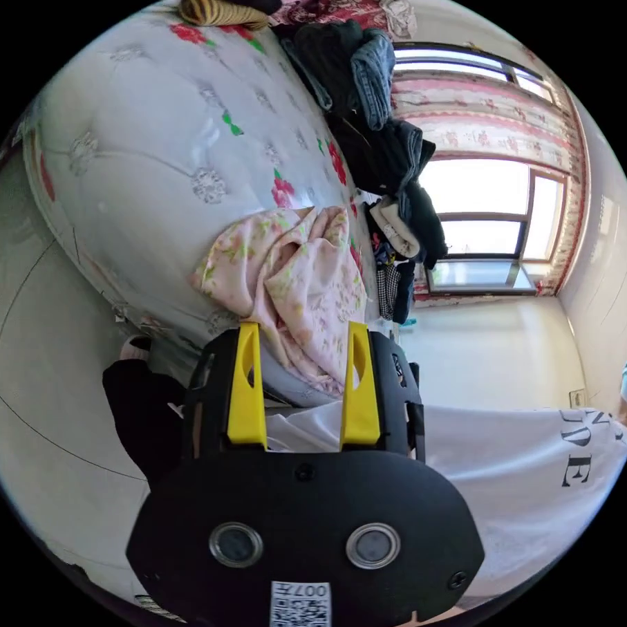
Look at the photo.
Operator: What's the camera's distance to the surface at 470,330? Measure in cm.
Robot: 195.3
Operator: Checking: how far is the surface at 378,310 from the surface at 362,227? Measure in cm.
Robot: 43.7
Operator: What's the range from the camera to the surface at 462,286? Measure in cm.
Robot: 208.7
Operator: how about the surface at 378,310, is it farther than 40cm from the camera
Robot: Yes.
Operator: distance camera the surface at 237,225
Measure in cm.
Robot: 15.2
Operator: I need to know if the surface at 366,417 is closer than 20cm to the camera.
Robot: Yes.
